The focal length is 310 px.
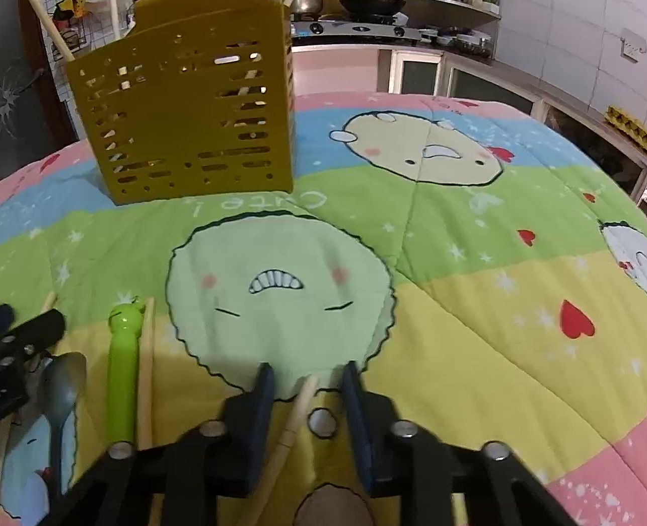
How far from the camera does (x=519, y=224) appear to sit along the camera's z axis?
18.2cm

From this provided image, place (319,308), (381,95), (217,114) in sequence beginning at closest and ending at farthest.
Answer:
(319,308) → (217,114) → (381,95)

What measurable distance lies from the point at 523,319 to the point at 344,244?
0.347ft

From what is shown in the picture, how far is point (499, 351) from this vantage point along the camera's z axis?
0.408 ft

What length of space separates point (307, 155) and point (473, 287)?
16.6cm

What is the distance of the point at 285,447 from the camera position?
9.9cm

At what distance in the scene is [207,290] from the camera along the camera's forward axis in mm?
146

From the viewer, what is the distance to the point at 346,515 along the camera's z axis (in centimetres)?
8.1

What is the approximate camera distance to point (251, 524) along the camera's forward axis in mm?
77

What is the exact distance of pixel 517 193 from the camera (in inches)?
8.19

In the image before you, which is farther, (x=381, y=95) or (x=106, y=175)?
(x=381, y=95)

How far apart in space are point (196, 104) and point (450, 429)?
22.0 centimetres

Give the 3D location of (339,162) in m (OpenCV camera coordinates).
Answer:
(0.013, -0.079, 0.236)

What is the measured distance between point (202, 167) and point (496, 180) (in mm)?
226

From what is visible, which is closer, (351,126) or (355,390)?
(355,390)

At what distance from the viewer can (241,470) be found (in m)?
0.061

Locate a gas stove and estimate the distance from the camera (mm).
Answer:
[356, 29], 1007 mm

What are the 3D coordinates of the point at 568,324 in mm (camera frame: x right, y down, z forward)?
(135, 30, 129)

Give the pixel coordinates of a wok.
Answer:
[372, 3]
